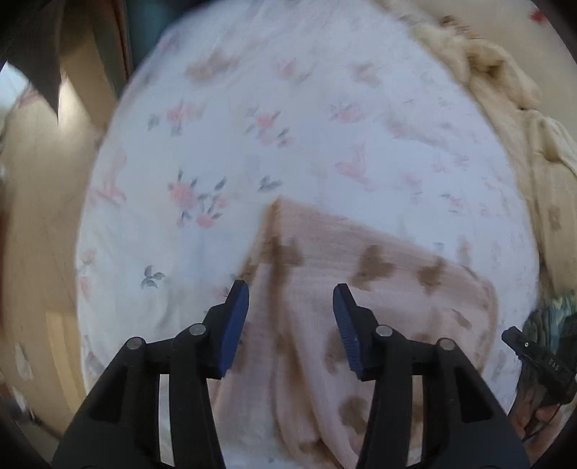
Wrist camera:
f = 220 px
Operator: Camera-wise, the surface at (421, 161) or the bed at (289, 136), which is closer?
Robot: The bed at (289, 136) is closest.
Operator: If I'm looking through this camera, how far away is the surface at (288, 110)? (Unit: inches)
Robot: 8.9 inches or so.
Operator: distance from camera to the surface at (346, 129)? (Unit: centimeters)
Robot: About 24.3 centimeters from the camera.
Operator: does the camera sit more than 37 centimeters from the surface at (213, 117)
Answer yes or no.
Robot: No
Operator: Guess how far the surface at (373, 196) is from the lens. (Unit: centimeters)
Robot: Close to 22.7 centimeters.
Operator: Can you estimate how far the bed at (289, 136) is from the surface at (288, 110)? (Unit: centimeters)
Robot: I get 4.0 centimeters.
